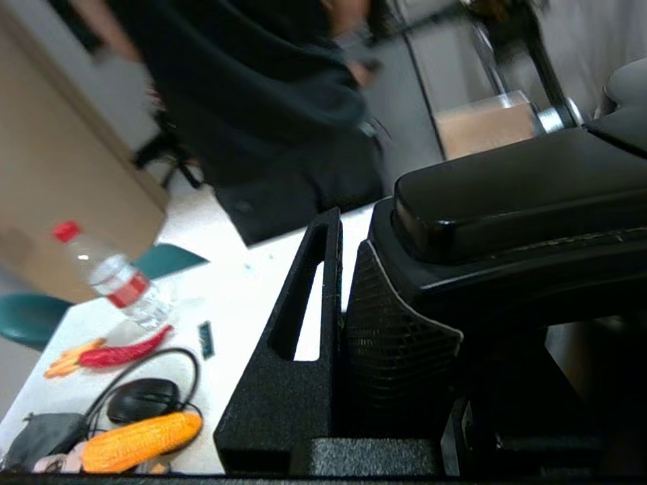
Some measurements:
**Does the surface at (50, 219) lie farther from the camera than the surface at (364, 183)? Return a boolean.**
true

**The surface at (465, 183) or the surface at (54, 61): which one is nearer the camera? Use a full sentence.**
Comparing how far the surface at (465, 183) and the surface at (54, 61) are from the camera, the nearer is the surface at (465, 183).

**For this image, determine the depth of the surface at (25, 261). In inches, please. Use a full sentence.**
The surface at (25, 261) is at a depth of 77.0 inches.

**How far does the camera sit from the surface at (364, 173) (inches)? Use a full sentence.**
Seen from the camera, the surface at (364, 173) lies at a depth of 32.4 inches.

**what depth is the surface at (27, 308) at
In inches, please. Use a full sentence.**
The camera sees the surface at (27, 308) at a depth of 42.1 inches.

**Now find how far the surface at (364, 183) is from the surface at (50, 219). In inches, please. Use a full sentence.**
The surface at (50, 219) and the surface at (364, 183) are 73.9 inches apart.

